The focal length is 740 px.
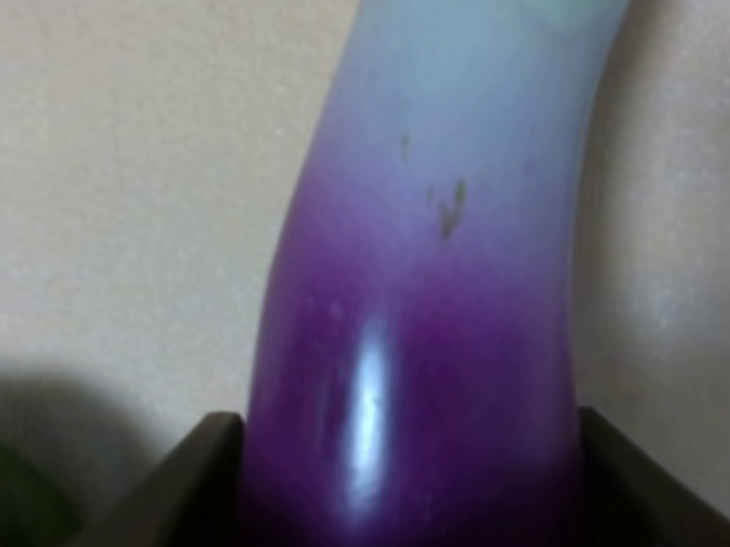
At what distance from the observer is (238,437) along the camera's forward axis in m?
0.113

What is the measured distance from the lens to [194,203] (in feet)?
0.421

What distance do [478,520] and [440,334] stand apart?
0.021 metres

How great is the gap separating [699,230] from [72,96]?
4.17 inches

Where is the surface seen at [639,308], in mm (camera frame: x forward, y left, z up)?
(127, -47, -6)

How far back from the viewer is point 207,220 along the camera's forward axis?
0.423 ft

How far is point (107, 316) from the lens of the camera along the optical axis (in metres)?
0.135

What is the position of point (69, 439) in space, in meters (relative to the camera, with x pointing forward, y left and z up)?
(0.141, 0.056, -0.031)

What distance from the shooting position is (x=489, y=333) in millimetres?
84

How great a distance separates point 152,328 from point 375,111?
0.067 metres

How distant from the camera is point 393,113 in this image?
8.8 cm

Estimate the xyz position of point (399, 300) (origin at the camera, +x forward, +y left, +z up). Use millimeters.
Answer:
(83, -4, -3)

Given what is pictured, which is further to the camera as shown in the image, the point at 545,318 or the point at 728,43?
the point at 728,43

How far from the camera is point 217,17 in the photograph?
121 millimetres

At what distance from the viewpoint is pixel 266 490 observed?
8.8 centimetres

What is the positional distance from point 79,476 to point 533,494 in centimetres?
9.4

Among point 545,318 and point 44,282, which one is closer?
point 545,318

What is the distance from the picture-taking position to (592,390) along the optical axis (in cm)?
13.1

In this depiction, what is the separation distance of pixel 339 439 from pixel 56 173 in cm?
7.7

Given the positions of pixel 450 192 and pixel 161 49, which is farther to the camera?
pixel 161 49

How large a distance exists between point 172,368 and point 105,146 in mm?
41
